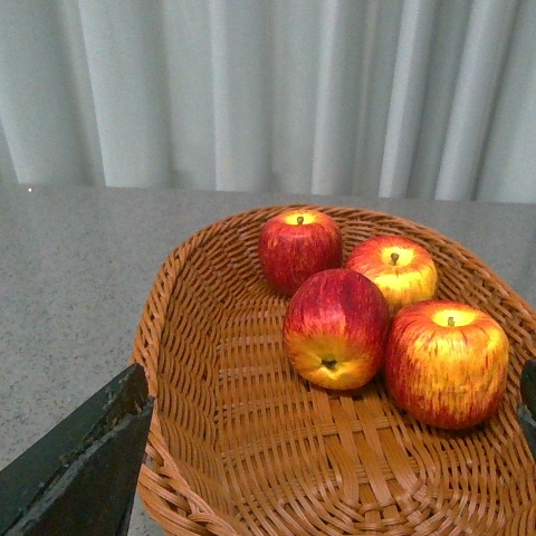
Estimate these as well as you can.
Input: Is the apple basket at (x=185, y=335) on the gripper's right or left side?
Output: left
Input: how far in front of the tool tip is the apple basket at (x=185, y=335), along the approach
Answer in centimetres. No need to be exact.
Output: 16
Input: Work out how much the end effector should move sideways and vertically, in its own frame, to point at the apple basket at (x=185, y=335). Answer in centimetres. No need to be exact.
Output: left by 7, down by 11
